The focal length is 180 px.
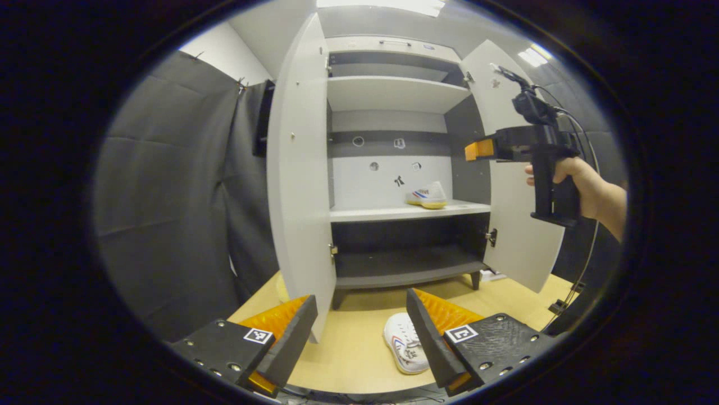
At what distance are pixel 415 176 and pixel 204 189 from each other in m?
1.024

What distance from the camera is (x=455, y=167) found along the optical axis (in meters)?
0.642

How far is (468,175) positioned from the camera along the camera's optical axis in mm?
559

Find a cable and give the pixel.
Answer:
(591, 254)

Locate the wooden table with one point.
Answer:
(348, 360)

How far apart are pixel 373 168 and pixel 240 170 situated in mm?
655

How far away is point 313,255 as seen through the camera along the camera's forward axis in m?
0.310

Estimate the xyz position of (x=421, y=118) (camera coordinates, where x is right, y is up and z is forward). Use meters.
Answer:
(0.274, 0.427, 0.679)

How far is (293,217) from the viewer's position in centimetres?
24.4

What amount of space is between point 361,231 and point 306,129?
46.8cm

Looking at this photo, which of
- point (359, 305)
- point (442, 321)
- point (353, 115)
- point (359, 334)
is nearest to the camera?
point (442, 321)

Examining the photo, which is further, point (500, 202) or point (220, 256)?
point (220, 256)

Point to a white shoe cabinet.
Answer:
[393,92]

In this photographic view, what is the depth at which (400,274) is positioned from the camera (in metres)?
0.461

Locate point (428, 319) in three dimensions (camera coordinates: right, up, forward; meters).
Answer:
(0.047, -0.087, 0.090)

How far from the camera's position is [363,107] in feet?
2.160

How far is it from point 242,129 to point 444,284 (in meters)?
1.195

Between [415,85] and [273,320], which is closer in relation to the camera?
[273,320]

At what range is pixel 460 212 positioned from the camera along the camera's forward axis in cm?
43.9

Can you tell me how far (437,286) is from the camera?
0.522 metres
